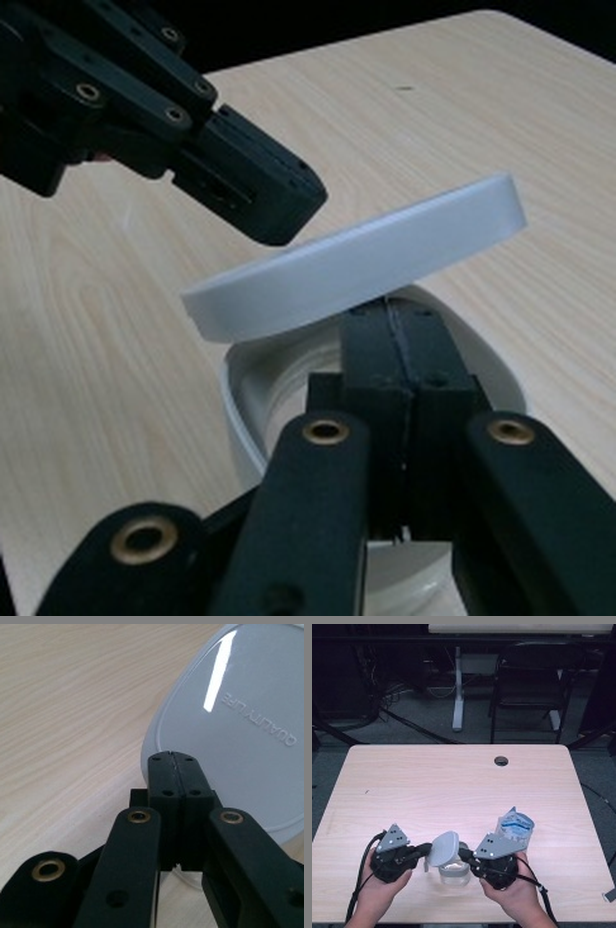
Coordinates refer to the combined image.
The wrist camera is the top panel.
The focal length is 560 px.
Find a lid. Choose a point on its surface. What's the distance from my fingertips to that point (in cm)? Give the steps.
Where the fingertips would meet: pixel (382, 340), depth ≈ 11.2 cm
Lid: pixel (360, 257), depth ≈ 9.5 cm
Forward = object depth - fingertip depth = 9.5 - 11.2 = -1.7 cm
Right of the fingertips ≈ -0.5 cm
Down from the fingertips ≈ -1.5 cm
Straight-line distance = √(forward² + right² + down²) = √((-1.7)² + (-0.5)² + (-1.5)²) = 2.3 cm
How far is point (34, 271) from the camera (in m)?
0.318
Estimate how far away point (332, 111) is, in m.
0.453
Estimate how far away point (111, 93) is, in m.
0.141
